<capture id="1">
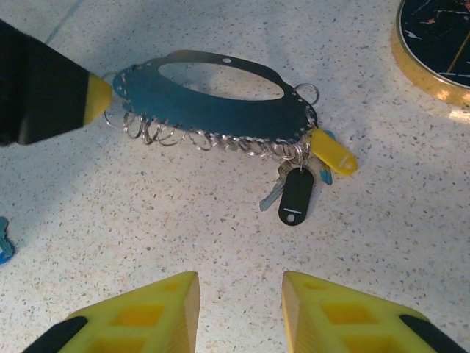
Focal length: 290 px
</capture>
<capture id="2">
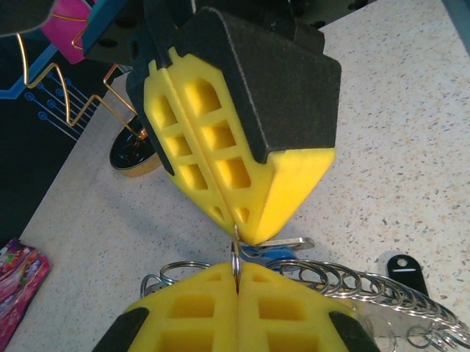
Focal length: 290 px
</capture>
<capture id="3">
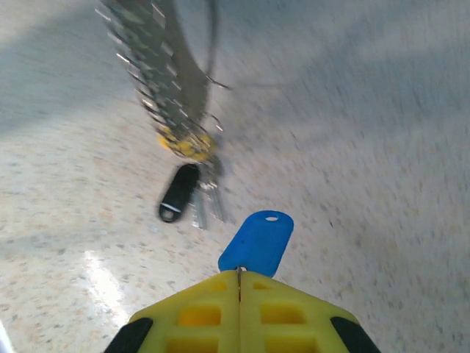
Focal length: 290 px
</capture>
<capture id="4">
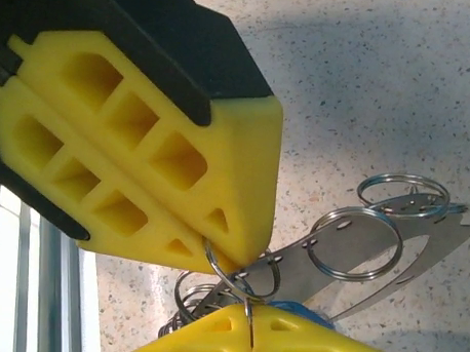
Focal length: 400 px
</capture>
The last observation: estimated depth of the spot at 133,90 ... 3.0 inches
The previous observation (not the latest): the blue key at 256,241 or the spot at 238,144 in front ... the blue key at 256,241
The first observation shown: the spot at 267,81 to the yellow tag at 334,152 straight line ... 4.1 inches
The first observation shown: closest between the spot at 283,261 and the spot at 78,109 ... the spot at 78,109
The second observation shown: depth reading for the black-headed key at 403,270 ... 8.1 inches
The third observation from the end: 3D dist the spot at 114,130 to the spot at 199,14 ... 22.6 inches
